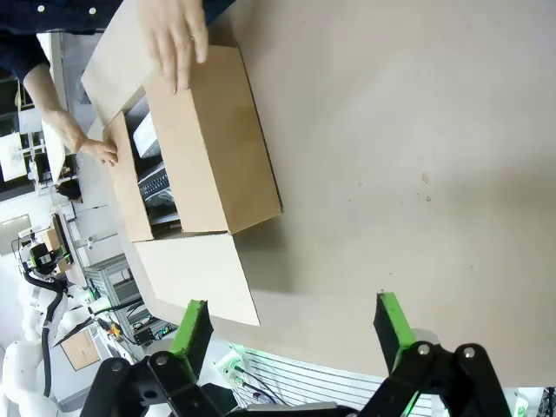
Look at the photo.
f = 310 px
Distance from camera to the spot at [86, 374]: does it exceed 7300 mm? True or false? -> False
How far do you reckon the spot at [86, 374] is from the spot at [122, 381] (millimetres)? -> 5971 mm
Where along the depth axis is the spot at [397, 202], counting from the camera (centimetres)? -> 33.0 cm
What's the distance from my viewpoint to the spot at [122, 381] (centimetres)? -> 8.3 cm
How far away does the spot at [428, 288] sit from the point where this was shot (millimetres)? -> 331 mm
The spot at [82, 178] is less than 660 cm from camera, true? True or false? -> True
